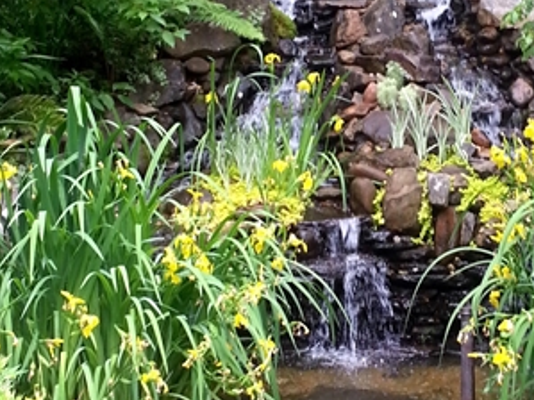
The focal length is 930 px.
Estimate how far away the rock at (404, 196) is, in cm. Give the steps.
Edges: (407, 166), (399, 233)
Actual size ≈ 32.7 cm
Size in pixels = √((407 - 399)² + (233 - 166)²) = 67 px
Distance from the camera = focal length · actual size / size in pixels = 930 · 32.7 / 67 = 453.9 cm
